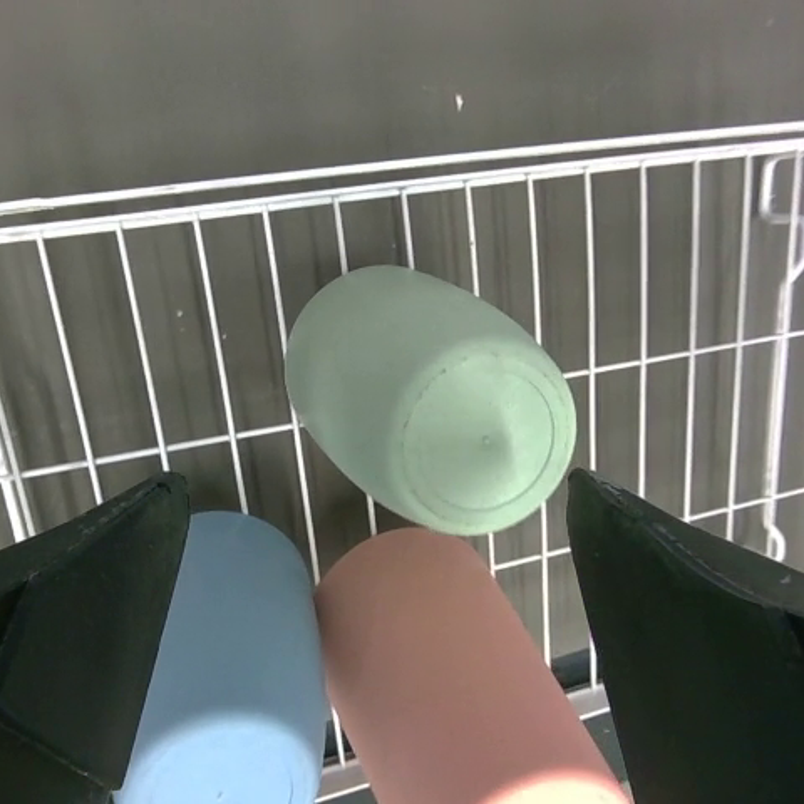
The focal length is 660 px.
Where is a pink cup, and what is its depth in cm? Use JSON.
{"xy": [456, 716], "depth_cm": 18.4}
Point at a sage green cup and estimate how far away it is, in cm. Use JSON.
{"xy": [426, 394], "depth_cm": 15.6}
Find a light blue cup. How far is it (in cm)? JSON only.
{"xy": [237, 711], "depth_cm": 16.7}
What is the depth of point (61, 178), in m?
0.260
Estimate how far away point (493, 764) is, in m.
0.167
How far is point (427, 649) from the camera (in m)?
0.212
